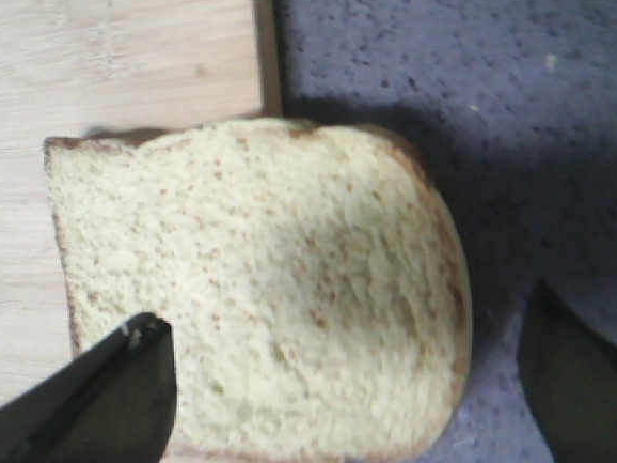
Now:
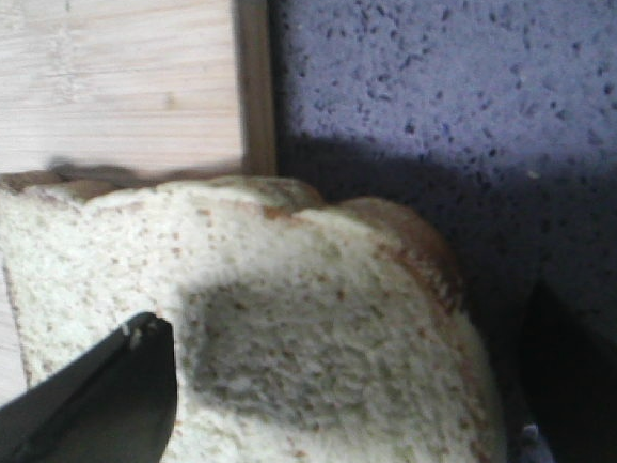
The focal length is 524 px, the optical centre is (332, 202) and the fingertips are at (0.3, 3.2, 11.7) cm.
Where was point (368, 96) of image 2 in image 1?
[353, 63]
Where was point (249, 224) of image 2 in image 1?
[278, 144]
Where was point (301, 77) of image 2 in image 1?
[300, 52]
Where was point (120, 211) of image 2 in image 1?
[169, 149]
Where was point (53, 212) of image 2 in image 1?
[107, 158]
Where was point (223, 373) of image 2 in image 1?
[257, 267]
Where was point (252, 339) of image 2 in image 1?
[280, 235]
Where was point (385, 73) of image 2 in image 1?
[365, 44]
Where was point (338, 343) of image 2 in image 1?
[348, 226]
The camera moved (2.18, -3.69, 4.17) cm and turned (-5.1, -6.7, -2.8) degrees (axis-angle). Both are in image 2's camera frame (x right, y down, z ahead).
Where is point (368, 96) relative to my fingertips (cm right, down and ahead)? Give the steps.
Same point in image 1: (353, 63)
Lens distortion: small
With the camera's turn undone = (353, 63) rotated by (5.1, 6.7, 2.8) degrees = (425, 12)
Shift in y = 12 - 96 = -84 px
Pixels from centre = 12 - 202 = -190 px
Depth = (focal length * move down - pixels from centre * move ahead) / shift = (524 * (-3.69) - (-190) * 4.17) / (-84) = (-1933.56 - (-792.3)) / (-84) = -1141.26 / (-84) = 13.6 cm
Right of the camera = (x - centre x) * depth / focal length = (368 - 332) * 13.6 / 524 = 0.9 cm
Down from the camera = (y - centre y) * depth / focal length = (96 - 202) * 13.6 / 524 = -2.8 cm
Offset = (right, down, depth) - fingertips = (0.9, -2.8, 13.6) - (0.3, 3.2, 11.7) = (0.6, -6.0, 1.9) cm
Between the fingers? no
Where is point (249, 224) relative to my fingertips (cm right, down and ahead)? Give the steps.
Same point in image 1: (278, 144)
Lens distortion: small
With the camera's turn undone = (278, 144) rotated by (5.1, 6.7, 2.8) degrees = (343, 95)
Shift in y = 95 - 224 = -129 px
Pixels from centre = 95 - 202 = -107 px
Depth = (focal length * move down - pixels from centre * move ahead) / shift = (524 * (-3.69) - (-107) * 4.17) / (-129) = (-1933.56 - (-446.19)) / (-129) = -1487.37 / (-129) = 11.5 cm
Right of the camera = (x - centre x) * depth / focal length = (249 - 332) * 11.5 / 524 = -1.8 cm
Down from the camera = (y - centre y) * depth / focal length = (224 - 202) * 11.5 / 524 = 0.5 cm
Offset = (right, down, depth) - fingertips = (-1.8, 0.5, 11.5) - (0.3, 3.2, 11.7) = (-2.1, -2.7, -0.2) cm
Between the fingers? no
